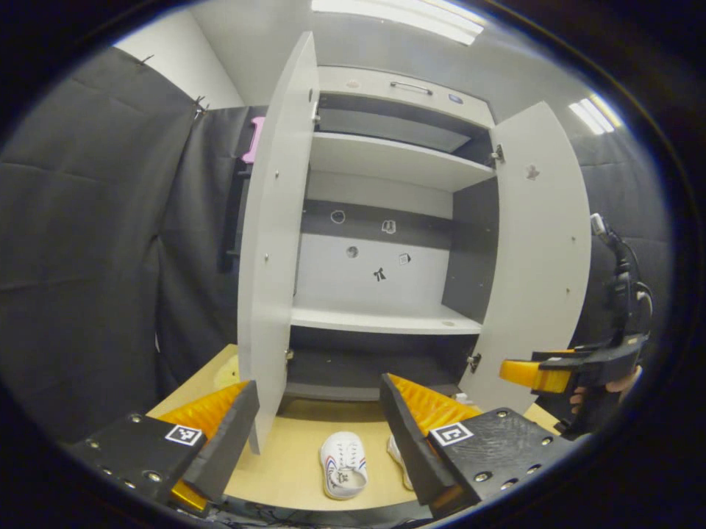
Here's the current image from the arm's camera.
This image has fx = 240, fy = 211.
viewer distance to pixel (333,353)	67.3 cm.
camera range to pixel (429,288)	75.5 cm.
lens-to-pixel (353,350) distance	71.6 cm.
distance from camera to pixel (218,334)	78.6 cm.
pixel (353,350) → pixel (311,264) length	34.5 cm.
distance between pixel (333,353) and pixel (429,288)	39.2 cm.
